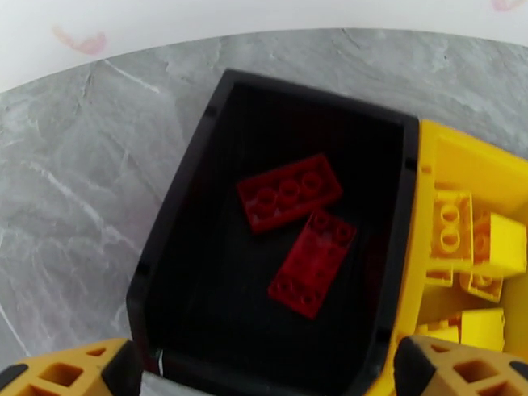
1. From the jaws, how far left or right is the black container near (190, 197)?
4.2 cm left.
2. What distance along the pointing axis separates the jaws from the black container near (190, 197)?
9.1 cm.
